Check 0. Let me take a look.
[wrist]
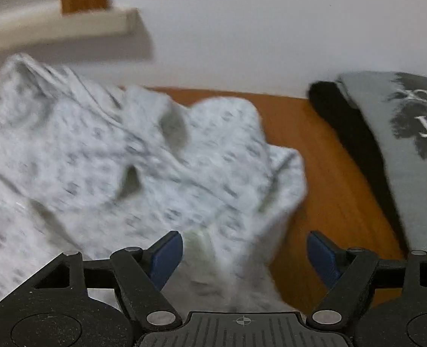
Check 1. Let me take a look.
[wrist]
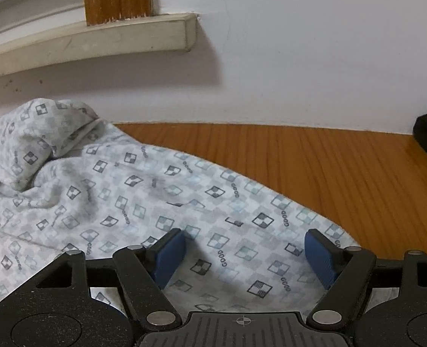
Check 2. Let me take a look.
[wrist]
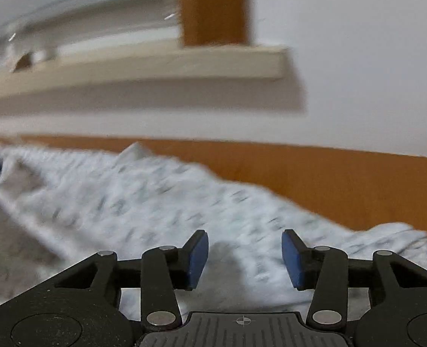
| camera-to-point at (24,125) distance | 405 mm |
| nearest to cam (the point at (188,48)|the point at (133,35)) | The point at (188,48) |
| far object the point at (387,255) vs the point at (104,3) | The point at (104,3) |
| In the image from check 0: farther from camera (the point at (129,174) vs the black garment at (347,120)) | The black garment at (347,120) |
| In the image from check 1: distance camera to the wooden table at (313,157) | 235 mm |
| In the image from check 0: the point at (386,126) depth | 252 mm |
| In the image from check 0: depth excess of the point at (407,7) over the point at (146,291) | 220 mm |
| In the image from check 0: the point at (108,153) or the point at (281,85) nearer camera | The point at (108,153) |
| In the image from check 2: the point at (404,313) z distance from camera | 50 mm |
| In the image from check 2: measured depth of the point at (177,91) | 318 mm |
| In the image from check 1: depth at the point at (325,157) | 235 mm |
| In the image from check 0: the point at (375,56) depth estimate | 340 mm |
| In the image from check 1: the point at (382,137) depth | 258 mm |
